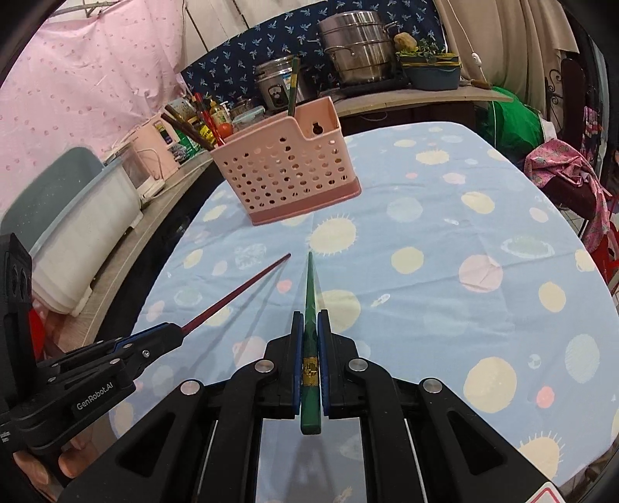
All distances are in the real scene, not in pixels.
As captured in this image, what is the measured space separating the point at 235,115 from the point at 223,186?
2.380ft

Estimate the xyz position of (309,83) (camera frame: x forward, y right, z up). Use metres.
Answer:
(0.856, -0.008, 0.783)

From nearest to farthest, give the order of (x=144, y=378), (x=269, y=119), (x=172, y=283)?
(x=144, y=378) → (x=269, y=119) → (x=172, y=283)

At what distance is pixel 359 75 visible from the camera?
0.70 meters

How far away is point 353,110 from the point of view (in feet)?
2.06

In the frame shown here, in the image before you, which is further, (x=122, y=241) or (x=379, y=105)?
(x=379, y=105)

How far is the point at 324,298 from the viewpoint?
0.793 feet

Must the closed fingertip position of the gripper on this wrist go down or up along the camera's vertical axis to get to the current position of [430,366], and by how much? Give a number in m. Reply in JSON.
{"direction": "down", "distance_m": 0.047}

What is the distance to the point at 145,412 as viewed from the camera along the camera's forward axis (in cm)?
20.5

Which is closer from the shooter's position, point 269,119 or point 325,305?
point 325,305

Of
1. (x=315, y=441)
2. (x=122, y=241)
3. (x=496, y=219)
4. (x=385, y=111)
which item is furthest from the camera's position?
(x=385, y=111)

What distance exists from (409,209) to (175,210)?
28.46 inches

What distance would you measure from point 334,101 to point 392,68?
285mm

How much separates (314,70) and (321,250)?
120.2cm

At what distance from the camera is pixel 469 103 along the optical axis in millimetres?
597

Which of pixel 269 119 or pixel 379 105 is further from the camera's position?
pixel 379 105

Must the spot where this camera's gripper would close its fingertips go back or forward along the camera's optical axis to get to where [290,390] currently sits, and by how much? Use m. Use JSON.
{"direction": "back", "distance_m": 0.061}

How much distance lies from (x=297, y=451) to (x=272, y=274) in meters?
0.20

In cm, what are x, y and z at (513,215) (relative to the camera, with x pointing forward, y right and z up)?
(21.1, 24.8, 5.4)

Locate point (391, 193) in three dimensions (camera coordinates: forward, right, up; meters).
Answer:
(0.315, 0.113, 0.094)

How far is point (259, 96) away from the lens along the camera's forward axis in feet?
3.45

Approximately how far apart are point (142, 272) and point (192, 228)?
1.331 feet

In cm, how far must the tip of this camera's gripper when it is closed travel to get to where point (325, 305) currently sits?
10.7

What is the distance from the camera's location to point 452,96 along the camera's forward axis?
52.9 centimetres

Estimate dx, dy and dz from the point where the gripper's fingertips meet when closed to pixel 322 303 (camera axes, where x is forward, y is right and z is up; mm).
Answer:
(108, 11, -7)

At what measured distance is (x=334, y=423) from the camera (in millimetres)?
154

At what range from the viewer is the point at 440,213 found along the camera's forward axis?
0.26 meters
